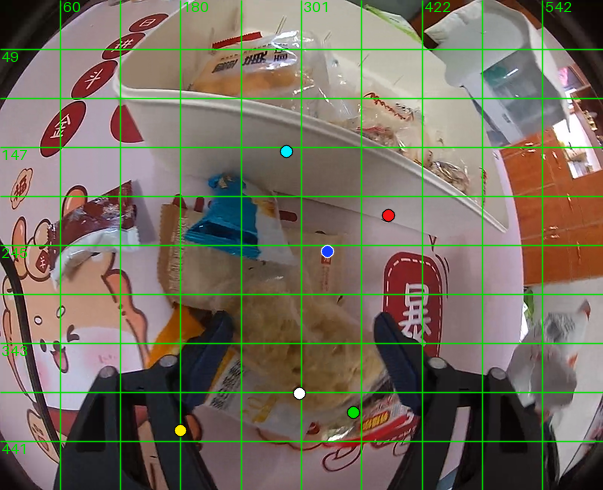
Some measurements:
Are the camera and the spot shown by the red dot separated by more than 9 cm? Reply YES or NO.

YES.

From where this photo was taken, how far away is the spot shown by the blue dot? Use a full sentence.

The spot shown by the blue dot appears at a camera distance of 15.8 cm.

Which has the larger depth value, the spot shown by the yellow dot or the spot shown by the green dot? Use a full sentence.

As for the spot shown by the yellow dot and the spot shown by the green dot, the farther away is the spot shown by the green dot.

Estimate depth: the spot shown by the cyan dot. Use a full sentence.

The z-distance from the camera to the spot shown by the cyan dot is 10.3 cm.

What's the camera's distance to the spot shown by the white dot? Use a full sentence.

The camera's distance to the spot shown by the white dot comes out to 10.8 cm.

